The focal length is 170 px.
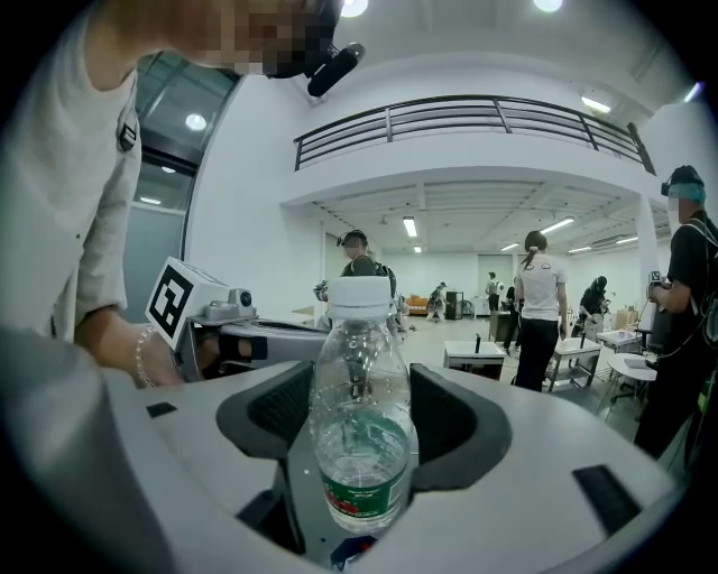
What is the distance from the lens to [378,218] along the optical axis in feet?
12.05

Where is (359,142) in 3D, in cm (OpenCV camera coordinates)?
(-0.9, -195.6, 198.6)

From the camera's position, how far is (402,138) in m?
1.78

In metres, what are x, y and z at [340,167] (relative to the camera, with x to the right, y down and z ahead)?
(-0.246, -1.437, 1.881)

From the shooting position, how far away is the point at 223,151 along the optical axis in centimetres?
139.7

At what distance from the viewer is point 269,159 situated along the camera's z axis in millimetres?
2008

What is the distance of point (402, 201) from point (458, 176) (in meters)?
1.29

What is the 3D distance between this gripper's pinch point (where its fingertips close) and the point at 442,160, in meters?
2.06

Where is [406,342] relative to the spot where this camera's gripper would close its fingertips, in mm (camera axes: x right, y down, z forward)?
(1107, 1374, 3707)

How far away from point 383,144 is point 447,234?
365.2cm

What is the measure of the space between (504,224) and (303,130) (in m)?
4.78

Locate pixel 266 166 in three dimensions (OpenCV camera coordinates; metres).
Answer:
(-1.350, -1.672, 1.984)

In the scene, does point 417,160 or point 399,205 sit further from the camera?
point 399,205

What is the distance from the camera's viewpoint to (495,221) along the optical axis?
124.88 inches

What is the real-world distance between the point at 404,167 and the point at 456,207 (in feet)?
6.02

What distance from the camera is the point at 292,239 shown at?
2637 mm

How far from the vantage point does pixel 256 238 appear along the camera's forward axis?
2028mm

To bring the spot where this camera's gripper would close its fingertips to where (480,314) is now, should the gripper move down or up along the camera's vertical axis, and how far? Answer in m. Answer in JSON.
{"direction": "down", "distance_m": 1.143}

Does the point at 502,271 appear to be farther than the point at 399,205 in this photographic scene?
Yes

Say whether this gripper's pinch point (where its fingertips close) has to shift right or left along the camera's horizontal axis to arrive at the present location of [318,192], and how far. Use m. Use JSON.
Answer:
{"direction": "left", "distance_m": 0.552}

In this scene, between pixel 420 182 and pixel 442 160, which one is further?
pixel 420 182

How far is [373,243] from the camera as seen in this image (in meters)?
5.88

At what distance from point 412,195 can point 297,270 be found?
229.8cm

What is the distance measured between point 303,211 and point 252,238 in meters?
1.14

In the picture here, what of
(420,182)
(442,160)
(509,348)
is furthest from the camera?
(509,348)

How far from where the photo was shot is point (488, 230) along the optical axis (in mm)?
3782

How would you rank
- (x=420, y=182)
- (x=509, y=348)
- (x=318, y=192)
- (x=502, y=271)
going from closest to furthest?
(x=420, y=182) < (x=318, y=192) < (x=509, y=348) < (x=502, y=271)
